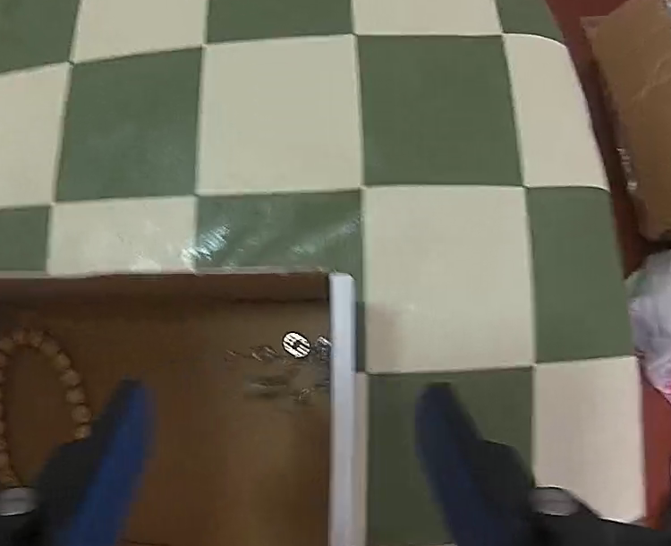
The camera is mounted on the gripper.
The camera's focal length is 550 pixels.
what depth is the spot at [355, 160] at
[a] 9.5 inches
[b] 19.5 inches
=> a
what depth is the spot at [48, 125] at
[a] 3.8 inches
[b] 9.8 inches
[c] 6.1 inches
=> b
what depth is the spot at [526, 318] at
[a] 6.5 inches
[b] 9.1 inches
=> b
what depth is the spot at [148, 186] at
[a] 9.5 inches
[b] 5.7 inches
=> a
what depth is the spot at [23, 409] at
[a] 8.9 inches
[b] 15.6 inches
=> a
